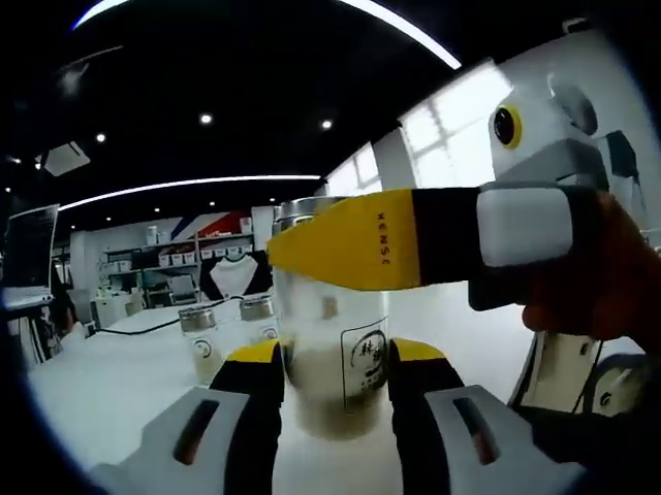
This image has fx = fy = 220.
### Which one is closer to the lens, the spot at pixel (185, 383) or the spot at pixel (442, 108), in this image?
the spot at pixel (185, 383)

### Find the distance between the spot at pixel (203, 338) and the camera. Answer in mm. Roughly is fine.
It's roughly 189 millimeters from the lens.

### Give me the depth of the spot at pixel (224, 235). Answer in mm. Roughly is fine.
That's 4586 millimeters.

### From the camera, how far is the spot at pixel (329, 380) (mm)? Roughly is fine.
The spot at pixel (329, 380) sits about 80 millimeters away.

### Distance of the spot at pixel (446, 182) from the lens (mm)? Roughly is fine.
I'd estimate 2251 millimeters.

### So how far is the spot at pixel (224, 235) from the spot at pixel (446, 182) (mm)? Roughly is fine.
4583 millimeters

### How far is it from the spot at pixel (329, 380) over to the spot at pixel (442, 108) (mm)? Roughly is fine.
2919 millimeters

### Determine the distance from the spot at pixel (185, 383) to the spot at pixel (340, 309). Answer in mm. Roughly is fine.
The distance is about 247 millimeters.

